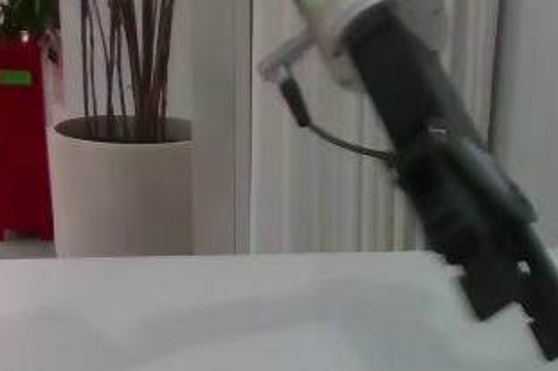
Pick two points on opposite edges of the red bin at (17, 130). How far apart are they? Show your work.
Real size ≈ 57.0 cm
Edges: (8, 40), (20, 234)
Size in the image = sqrt((20 - 8)^2 + (234 - 40)^2) = 194 px
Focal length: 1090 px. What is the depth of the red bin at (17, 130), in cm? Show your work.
Distance = focal length * real size / size in the image = 1090 * 57.0 / 194 = 320.3 cm
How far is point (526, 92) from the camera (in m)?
1.62
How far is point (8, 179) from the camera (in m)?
3.23
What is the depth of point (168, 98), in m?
2.49
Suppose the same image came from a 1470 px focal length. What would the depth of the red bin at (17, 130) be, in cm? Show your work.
Distance = focal length * real size / size in the image = 1470 * 57.0 / 194 = 431.9 cm
